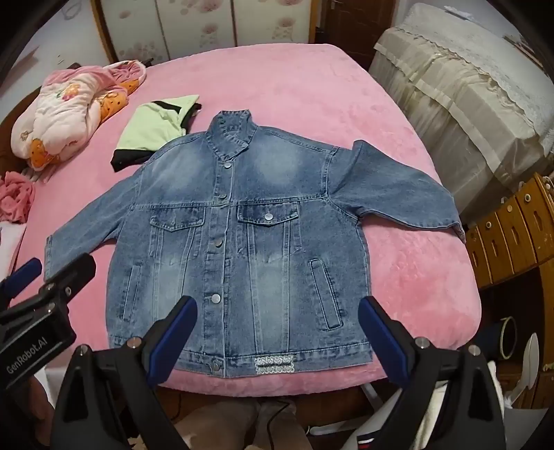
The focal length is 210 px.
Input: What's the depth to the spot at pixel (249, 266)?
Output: 36.9 centimetres
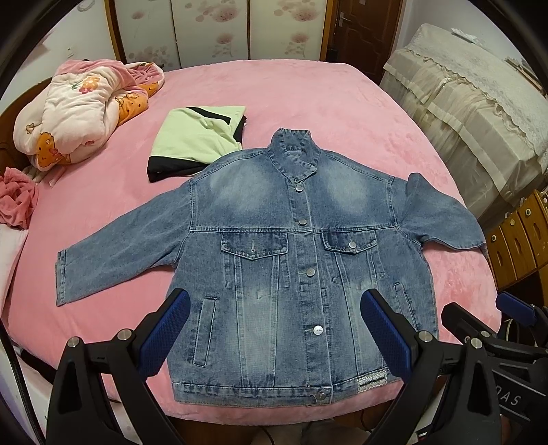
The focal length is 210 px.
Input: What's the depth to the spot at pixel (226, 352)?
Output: 28.5 centimetres
